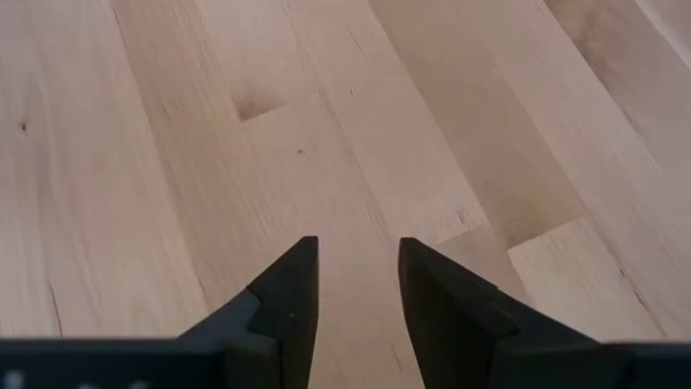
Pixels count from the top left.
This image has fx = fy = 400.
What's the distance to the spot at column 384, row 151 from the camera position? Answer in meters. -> Roughly 0.208 meters
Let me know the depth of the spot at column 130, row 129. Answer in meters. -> Roughly 0.213 meters
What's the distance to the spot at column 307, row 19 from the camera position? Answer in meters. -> Roughly 0.233 meters
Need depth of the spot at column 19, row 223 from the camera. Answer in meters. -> Roughly 0.198 meters
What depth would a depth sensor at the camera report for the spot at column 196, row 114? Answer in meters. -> Roughly 0.215 meters
